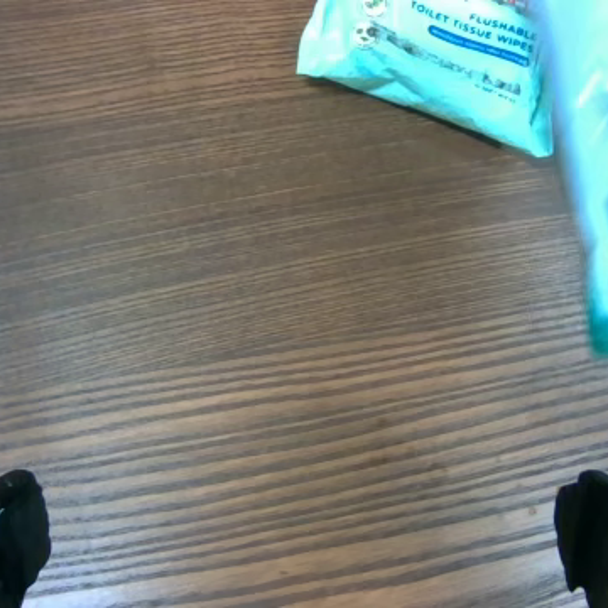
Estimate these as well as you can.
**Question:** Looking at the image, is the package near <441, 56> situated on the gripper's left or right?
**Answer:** right

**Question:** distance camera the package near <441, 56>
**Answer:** 9.7 inches

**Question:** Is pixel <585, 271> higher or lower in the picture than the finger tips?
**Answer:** higher

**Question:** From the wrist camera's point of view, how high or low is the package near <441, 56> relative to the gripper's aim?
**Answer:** 2.5 inches up

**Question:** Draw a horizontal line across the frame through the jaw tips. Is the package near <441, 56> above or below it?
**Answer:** above

